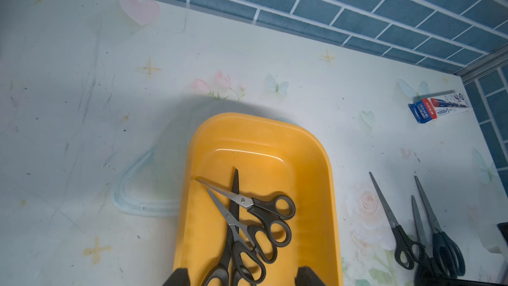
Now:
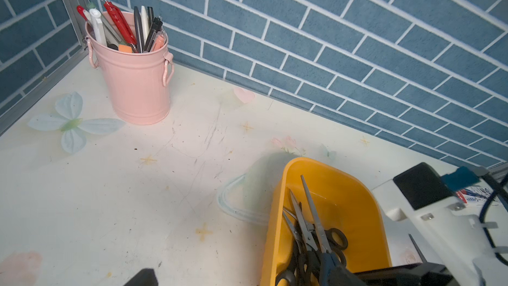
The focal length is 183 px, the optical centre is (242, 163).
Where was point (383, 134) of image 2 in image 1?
[353, 41]
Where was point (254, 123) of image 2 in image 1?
[163, 59]
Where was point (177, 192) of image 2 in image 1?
[43, 205]
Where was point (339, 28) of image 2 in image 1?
out of view
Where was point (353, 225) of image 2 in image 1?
[303, 184]
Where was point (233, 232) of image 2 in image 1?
[143, 236]
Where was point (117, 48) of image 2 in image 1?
out of view
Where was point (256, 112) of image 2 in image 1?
[165, 38]
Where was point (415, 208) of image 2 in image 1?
moved
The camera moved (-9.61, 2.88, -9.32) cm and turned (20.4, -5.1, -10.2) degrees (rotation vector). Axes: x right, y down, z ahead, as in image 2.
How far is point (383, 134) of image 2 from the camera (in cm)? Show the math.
Same point in image 1: (353, 41)
Lens distortion: small, but non-square pixels can throw off triangulation
Depth: about 53.8 cm
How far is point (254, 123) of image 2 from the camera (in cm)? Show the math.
Same point in image 1: (163, 59)
Lens distortion: small, but non-square pixels can throw off triangulation
Depth: about 39.6 cm
